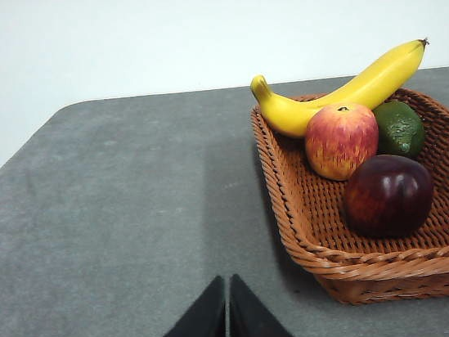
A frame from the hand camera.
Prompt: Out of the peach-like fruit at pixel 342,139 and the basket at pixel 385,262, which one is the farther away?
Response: The peach-like fruit is the farther one.

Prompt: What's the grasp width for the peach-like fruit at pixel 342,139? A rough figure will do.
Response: Looks like 7 cm.

